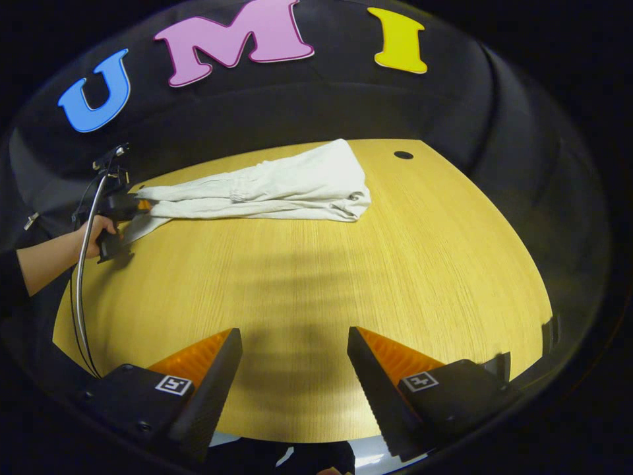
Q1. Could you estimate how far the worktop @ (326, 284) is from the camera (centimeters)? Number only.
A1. 28.4

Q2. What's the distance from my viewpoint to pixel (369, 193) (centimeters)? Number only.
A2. 42.3

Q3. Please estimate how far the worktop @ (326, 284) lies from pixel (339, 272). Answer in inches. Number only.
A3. 1.1

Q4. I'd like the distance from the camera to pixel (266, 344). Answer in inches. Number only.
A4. 8.9

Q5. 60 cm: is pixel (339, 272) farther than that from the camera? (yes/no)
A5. no

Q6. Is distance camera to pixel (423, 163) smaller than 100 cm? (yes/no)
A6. yes

